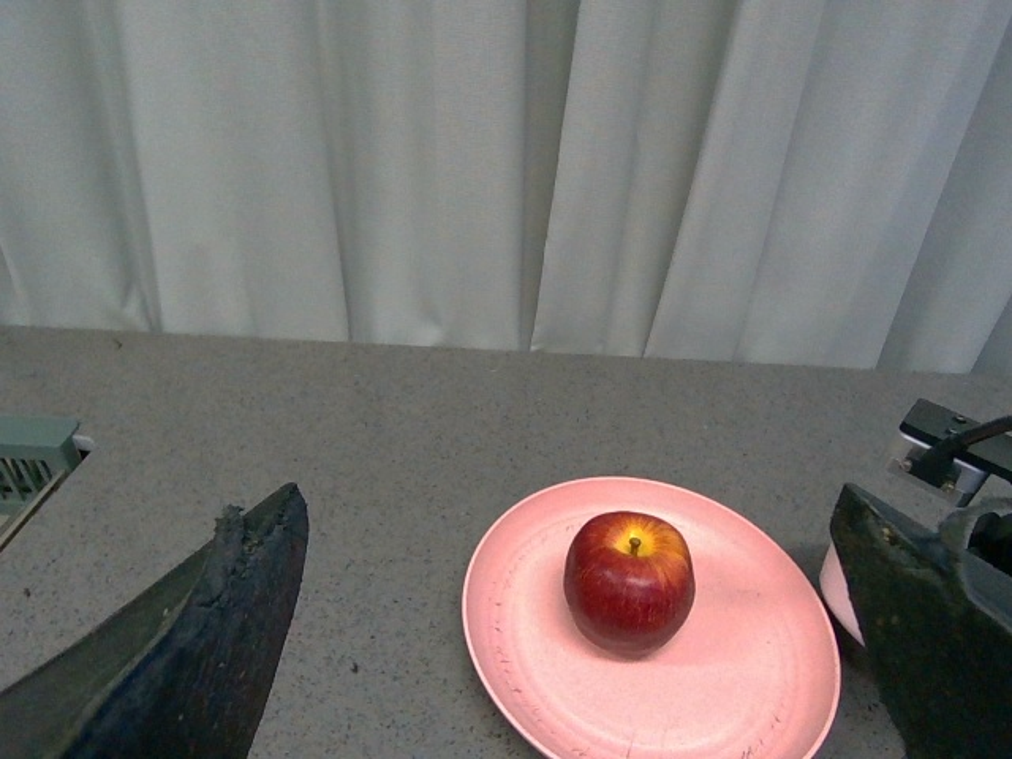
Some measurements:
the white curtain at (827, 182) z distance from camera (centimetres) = 59.6
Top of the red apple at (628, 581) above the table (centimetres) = 8.1
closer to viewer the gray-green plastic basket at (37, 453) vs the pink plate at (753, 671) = pink plate
